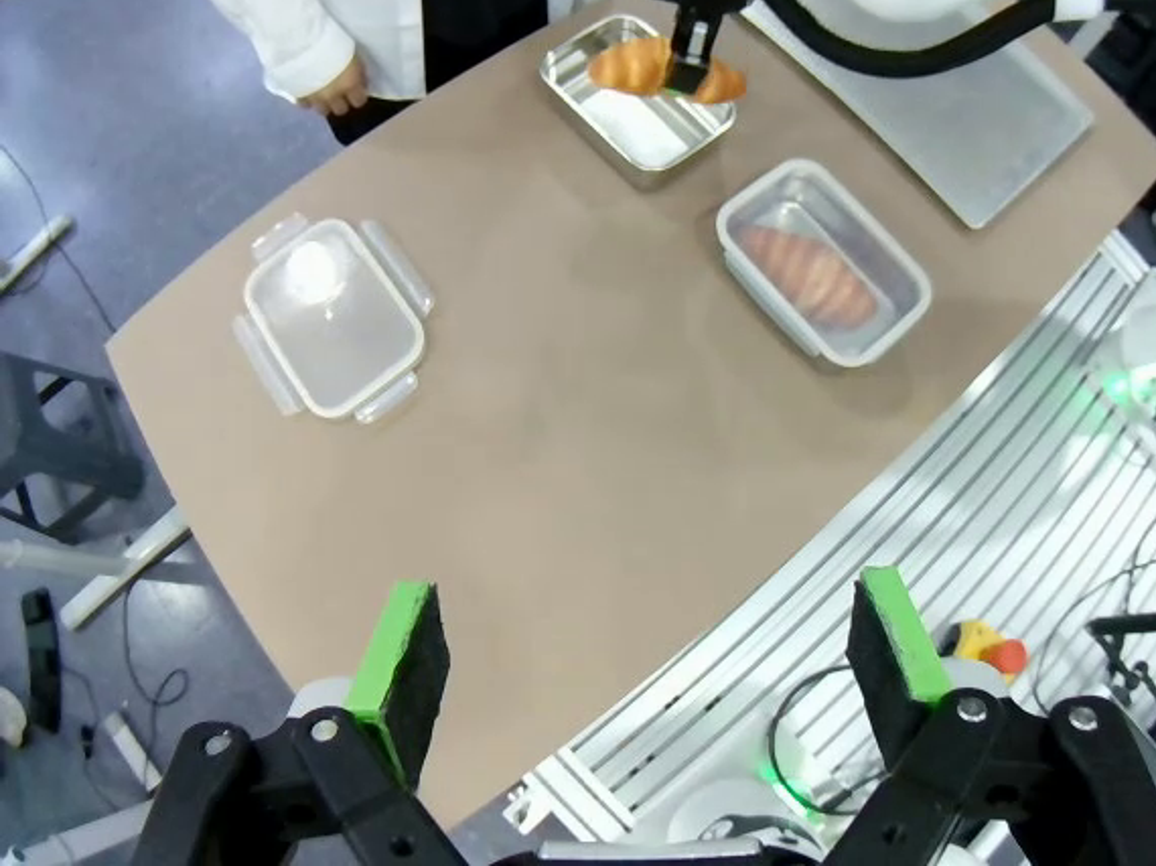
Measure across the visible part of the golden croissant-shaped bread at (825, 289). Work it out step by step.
Real size ≈ 12.9 cm
Endpoints: (764, 228), (859, 323)
Size in pixels = √((859 - 764)² + (323 - 228)²) = 134 px
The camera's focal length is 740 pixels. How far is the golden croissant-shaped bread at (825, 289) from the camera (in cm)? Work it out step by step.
Depth = focal length · real size / size in pixels = 740 · 12.9 / 134 = 71.2 cm
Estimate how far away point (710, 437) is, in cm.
64.9
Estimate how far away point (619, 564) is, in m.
0.614
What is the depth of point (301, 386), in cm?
63.1
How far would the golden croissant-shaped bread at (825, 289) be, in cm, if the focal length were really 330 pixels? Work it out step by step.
Depth = focal length · real size / size in pixels = 330 · 12.9 / 134 = 31.8 cm
